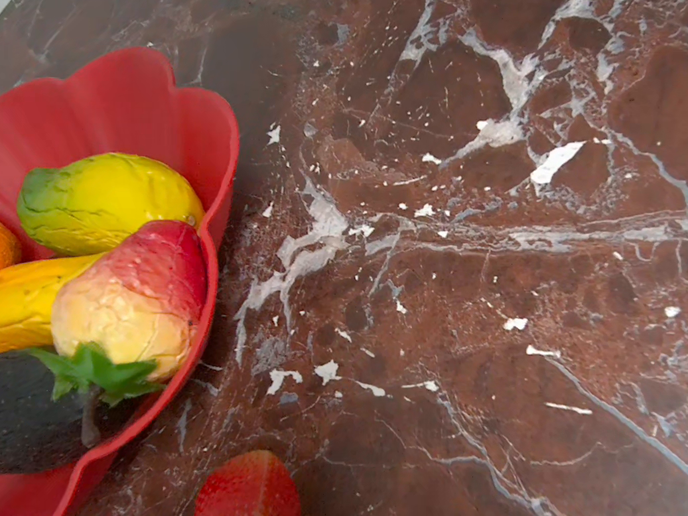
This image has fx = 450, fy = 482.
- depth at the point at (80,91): 285 millimetres
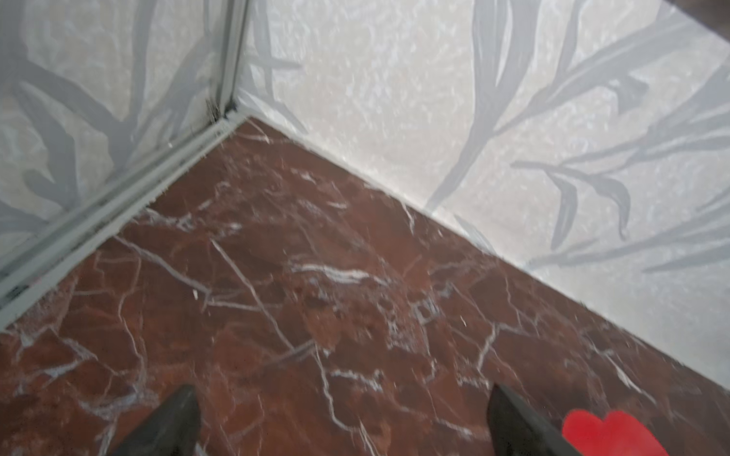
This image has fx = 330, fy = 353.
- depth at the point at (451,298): 458 millimetres
